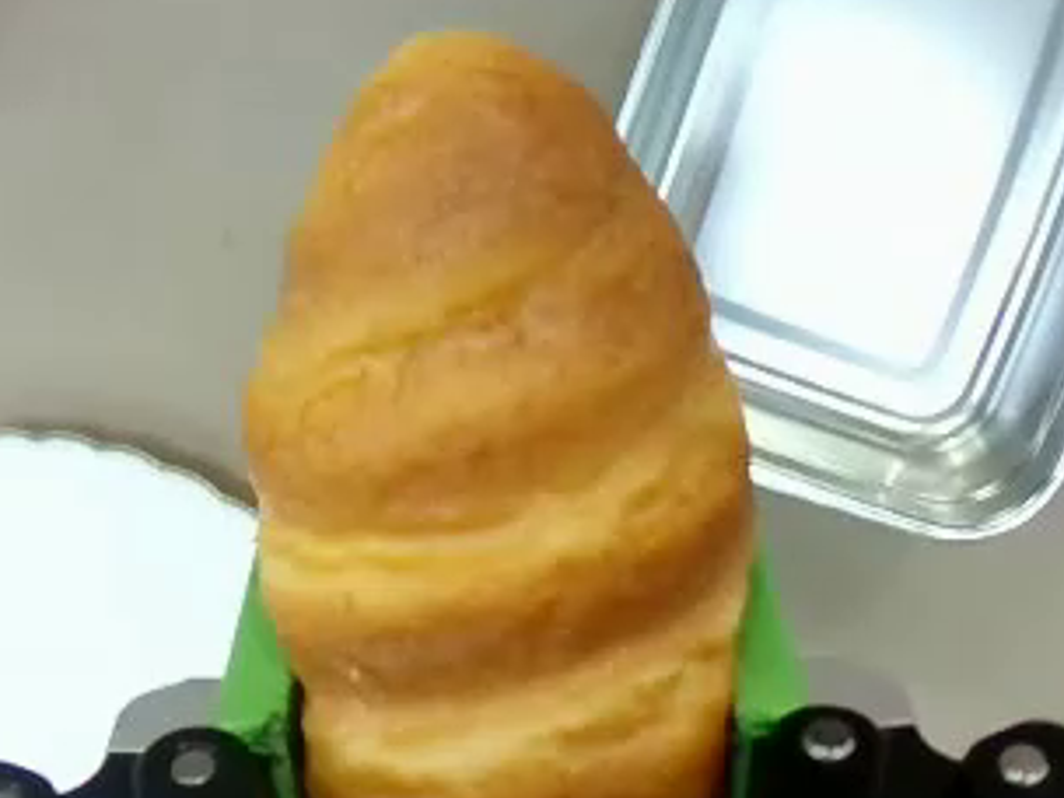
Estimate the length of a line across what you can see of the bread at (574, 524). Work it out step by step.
Physical size ≈ 4.6 cm
Edge pixels: (259, 551), (751, 509)
Apparent size = √((751 - 259)² + (551 - 509)²) = 494 px
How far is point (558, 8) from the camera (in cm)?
32.6
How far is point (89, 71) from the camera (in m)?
0.35
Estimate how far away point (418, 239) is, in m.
0.10
